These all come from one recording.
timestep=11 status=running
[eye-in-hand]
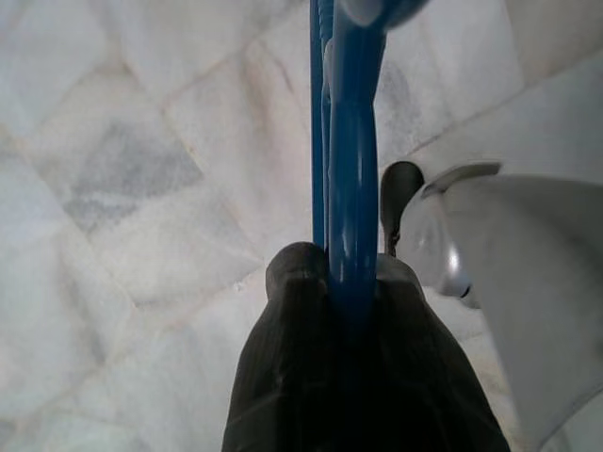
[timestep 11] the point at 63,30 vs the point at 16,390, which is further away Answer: The point at 16,390
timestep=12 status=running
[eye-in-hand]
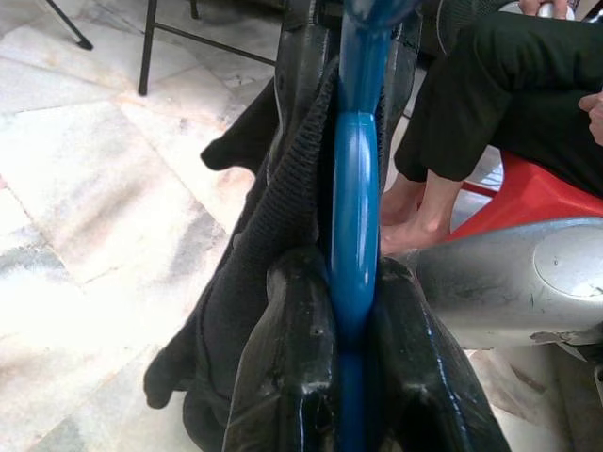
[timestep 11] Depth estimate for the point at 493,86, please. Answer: Approx. 57.1 cm
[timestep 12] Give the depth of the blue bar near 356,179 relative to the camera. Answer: Approx. 7.3 cm
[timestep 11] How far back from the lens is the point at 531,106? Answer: Approx. 57.0 cm
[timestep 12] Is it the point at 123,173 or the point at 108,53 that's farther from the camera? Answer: The point at 108,53
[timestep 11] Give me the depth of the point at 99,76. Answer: Approx. 63.8 cm
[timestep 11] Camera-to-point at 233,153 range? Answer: Approx. 63.4 cm
